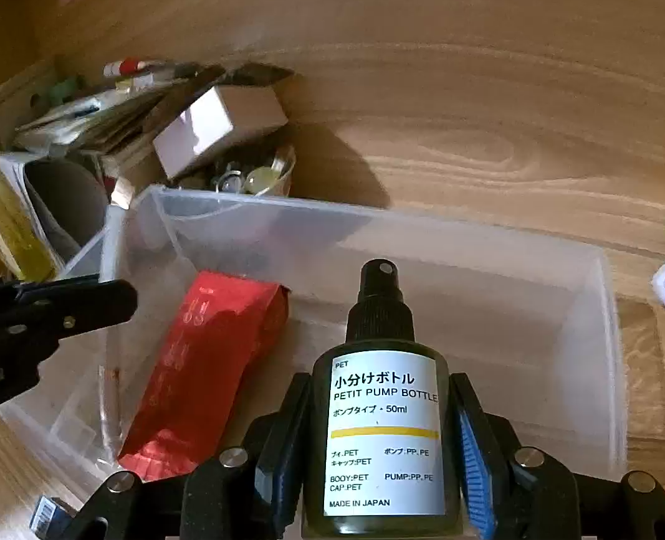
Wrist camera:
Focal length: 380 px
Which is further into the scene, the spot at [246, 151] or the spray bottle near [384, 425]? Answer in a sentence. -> The spot at [246, 151], it's more distant.
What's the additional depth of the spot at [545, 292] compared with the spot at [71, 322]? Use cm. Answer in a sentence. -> It's 3.1 cm deeper.
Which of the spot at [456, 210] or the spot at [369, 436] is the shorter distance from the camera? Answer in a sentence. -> Pretty sure it's the spot at [369, 436].
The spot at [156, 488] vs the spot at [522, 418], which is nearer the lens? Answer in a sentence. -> I'd say the spot at [156, 488].
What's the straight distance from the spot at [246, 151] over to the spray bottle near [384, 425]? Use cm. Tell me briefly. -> Looks like 23.1 cm.
